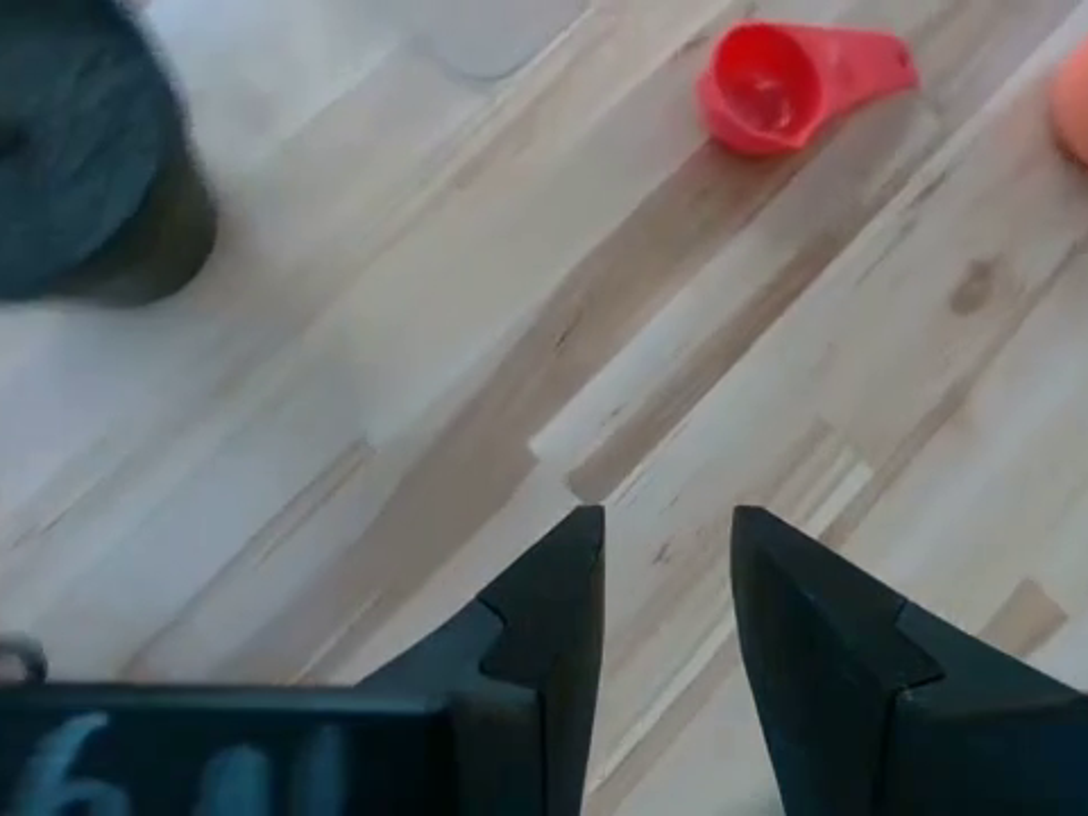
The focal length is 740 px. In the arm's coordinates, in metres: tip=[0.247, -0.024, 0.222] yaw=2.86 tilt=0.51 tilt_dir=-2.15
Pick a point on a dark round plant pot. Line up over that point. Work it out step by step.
Dark round plant pot: pixel (44, 191)
Spot straight below the gripper: (550, 526)
Gap right in the picture ≈ -0.179 m
Gap up in the picture ≈ 0.113 m
Picture right, in the arm's axes = (cos(yaw), sin(yaw)) = (cos(2.86), sin(2.86)) = (-0.961, 0.278)
Picture up, in the arm's axes = (-sin(yaw), cos(yaw)) = (-0.278, -0.961)
Move = gap right * picture right + gap up * picture up = -0.179 * (-0.961, 0.278) + 0.113 * (-0.278, -0.961) = (0.141, -0.158) m
New position = tip + move = (0.247, -0.024) + (0.141, -0.158) = (0.388, -0.182) m
Length of the move = sqrt(0.141^2 + (-0.158)^2) = 0.212 m
Lined up before moving (within 0.02 m)? 0.212 >= 0.02, so no
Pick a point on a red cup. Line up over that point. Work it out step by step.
Red cup: pixel (794, 75)
Spot straight below the gripper: (550, 526)
Gap right in the picture ≈ 0.116 m
Gap up in the picture ≈ 0.221 m
Picture right, in the arm's axes = (cos(yaw), sin(yaw)) = (cos(2.86), sin(2.86)) = (-0.961, 0.278)
Picture up, in the arm's axes = (-sin(yaw), cos(yaw)) = (-0.278, -0.961)
Move = gap right * picture right + gap up * picture up = 0.116 * (-0.961, 0.278) + 0.221 * (-0.278, -0.961) = (-0.173, -0.180) m
New position = tip + move = (0.247, -0.024) + (-0.173, -0.180) = (0.074, -0.204) m
Length of the move = sqrt((-0.173)^2 + (-0.180)^2) = 0.250 m
Lined up before moving (within 0.02 m)? 0.250 >= 0.02, so no
